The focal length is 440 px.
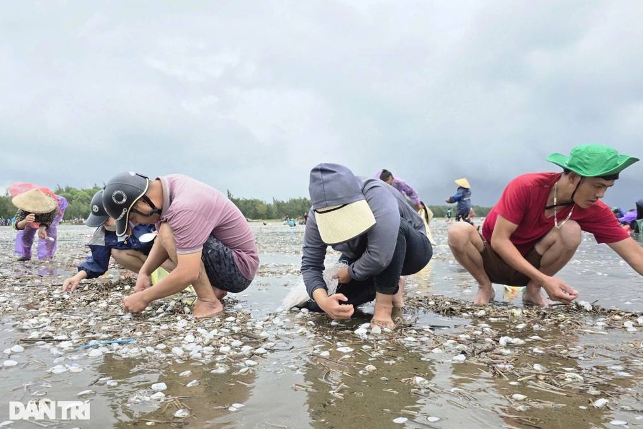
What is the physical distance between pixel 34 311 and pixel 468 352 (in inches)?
169

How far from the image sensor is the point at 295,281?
6855 millimetres

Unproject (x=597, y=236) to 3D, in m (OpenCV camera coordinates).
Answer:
(2.85, 0.22, 4.52)

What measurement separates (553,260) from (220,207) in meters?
3.56

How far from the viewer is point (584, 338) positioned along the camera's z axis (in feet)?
11.4

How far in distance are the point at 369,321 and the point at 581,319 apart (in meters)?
1.96

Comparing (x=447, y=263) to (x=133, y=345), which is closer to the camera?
(x=133, y=345)

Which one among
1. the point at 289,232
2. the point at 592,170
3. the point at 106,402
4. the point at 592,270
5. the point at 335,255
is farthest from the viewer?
the point at 289,232

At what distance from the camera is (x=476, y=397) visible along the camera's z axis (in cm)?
235

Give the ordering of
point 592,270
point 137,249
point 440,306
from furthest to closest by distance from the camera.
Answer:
point 592,270
point 137,249
point 440,306

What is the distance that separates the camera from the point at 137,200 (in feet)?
13.0

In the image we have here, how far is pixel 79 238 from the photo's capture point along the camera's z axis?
22547 millimetres

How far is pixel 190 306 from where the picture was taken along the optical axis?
4.67 m

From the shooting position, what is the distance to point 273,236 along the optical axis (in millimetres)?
24609

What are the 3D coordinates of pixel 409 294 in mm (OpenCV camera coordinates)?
(1111, 1007, 5531)

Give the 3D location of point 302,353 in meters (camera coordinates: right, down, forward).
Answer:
(-0.13, 1.00, 3.15)

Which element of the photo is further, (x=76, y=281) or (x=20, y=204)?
(x=20, y=204)

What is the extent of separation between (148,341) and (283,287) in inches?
115

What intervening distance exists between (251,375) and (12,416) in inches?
48.5

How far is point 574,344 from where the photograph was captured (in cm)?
329

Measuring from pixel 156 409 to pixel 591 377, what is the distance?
248cm

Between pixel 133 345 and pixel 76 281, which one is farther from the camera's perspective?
pixel 76 281

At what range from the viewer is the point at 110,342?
11.1 ft
